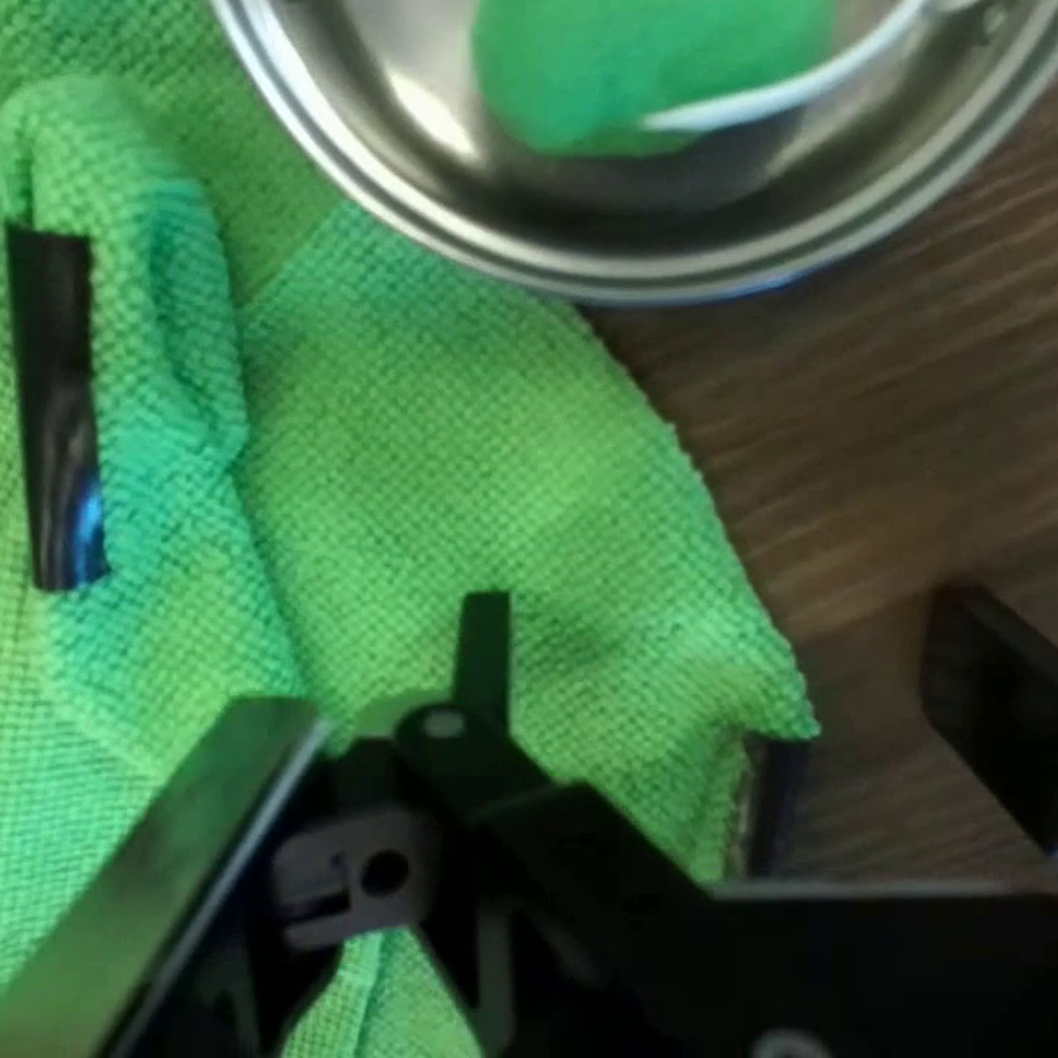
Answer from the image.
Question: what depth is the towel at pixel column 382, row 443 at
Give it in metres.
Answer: About 0.157 metres.

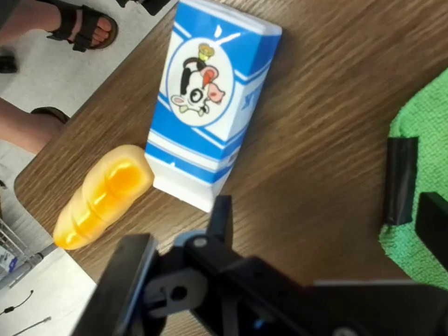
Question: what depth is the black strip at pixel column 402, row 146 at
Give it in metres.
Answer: About 0.176 metres.

